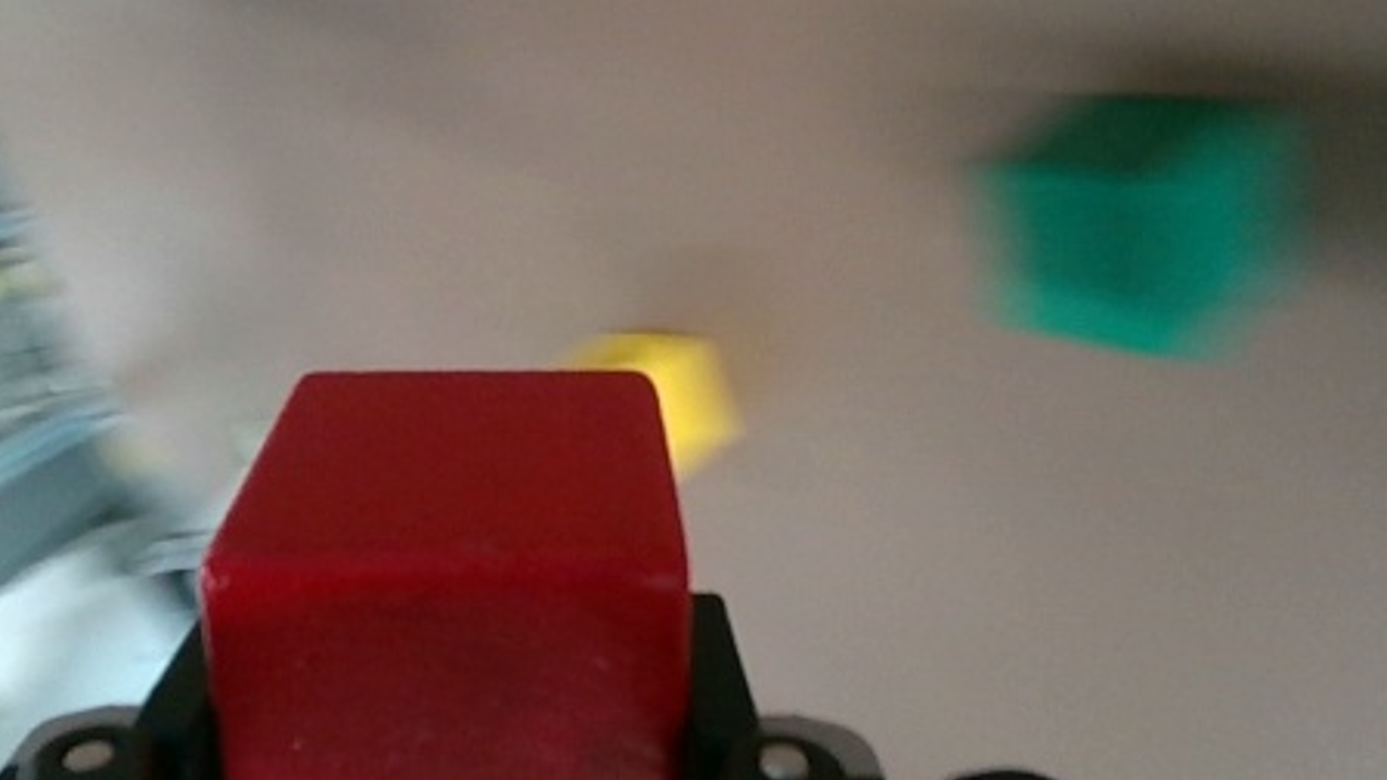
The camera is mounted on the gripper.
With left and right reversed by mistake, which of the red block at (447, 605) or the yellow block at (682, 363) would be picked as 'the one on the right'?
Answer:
The red block.
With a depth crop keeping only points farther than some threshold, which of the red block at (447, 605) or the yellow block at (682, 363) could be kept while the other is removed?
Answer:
The yellow block.
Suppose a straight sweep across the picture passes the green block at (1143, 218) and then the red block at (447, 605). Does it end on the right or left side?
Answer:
Left.
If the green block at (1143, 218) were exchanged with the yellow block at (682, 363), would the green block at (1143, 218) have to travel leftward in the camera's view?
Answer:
Yes.
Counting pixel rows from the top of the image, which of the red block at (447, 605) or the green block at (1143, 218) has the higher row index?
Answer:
The red block.
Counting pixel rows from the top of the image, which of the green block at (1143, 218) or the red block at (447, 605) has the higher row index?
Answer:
The red block.
